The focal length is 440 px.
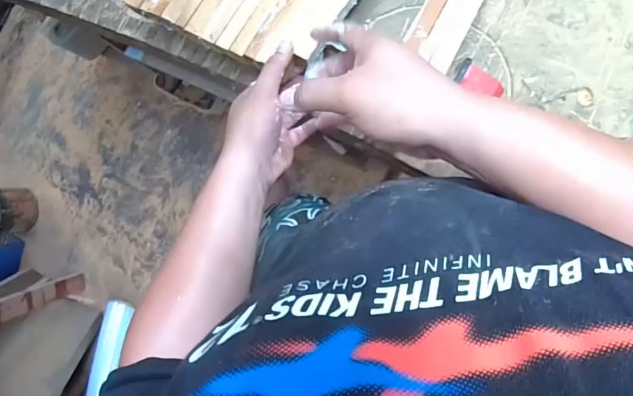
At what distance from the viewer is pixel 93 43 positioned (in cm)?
101.5

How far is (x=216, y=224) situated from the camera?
39.0 cm

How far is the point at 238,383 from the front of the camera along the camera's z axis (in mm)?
193

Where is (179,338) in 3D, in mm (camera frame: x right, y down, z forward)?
(-116, 109, 338)

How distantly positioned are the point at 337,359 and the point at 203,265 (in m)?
0.208

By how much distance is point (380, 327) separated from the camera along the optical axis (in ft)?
0.718

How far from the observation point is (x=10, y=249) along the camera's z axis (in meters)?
1.375

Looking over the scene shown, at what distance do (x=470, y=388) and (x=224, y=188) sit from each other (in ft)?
0.964

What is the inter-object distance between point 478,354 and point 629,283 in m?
0.095

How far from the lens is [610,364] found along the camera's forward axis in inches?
5.77

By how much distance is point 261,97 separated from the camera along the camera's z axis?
417 mm

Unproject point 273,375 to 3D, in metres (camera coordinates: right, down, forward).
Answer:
(-0.022, 0.079, 0.190)

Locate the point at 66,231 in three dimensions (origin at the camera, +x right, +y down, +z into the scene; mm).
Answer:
(-913, 82, 1414)

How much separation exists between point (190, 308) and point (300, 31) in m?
0.283

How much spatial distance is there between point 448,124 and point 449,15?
218 millimetres

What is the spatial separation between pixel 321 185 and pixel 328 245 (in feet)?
3.616

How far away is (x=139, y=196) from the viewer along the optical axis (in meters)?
1.394

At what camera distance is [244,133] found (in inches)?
16.24
